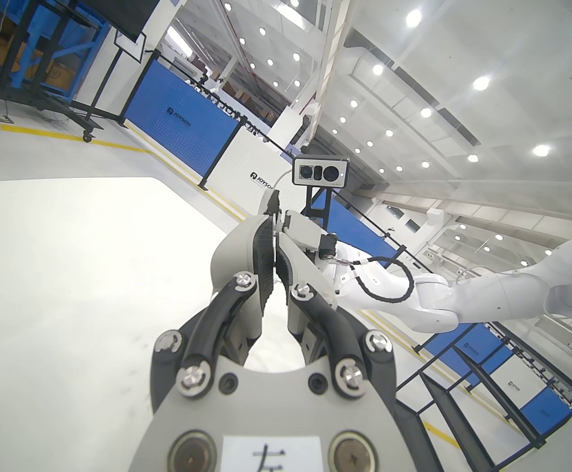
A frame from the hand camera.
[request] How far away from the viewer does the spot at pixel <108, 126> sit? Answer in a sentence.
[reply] Measured from the camera, the spot at pixel <108, 126> is 2426 mm away.
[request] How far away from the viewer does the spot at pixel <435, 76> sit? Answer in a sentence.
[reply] Measured from the camera, the spot at pixel <435, 76> is 3237 mm away.
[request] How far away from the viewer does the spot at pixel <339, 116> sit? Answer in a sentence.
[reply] Measured from the camera, the spot at pixel <339, 116> is 6091 mm away.
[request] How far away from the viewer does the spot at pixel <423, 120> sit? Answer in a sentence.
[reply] Measured from the camera, the spot at pixel <423, 120> is 4261 mm away.
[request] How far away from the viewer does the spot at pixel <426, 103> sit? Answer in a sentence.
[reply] Measured from the camera, the spot at pixel <426, 103> is 3859 mm away.
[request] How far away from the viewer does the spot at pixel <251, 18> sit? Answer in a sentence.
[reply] Measured from the camera, the spot at pixel <251, 18> is 4557 mm away.
